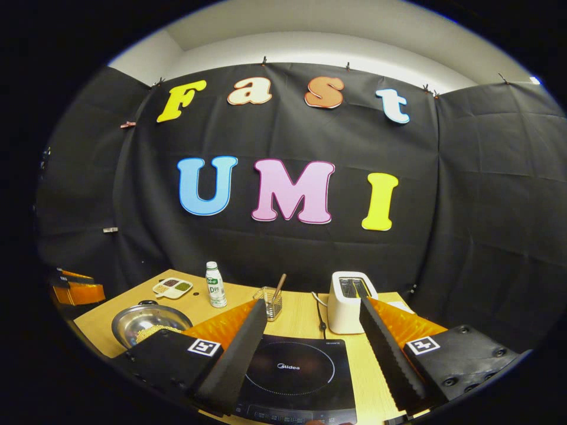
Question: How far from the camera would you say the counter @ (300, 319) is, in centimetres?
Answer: 55.2 centimetres

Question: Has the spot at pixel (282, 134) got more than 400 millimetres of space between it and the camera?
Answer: yes

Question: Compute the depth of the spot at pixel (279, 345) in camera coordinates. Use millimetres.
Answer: 370 millimetres

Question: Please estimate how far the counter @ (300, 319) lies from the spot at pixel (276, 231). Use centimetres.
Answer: 46.0 centimetres

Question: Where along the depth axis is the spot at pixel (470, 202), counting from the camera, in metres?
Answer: 0.570 metres

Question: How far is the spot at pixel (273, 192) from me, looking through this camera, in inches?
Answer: 34.2 inches

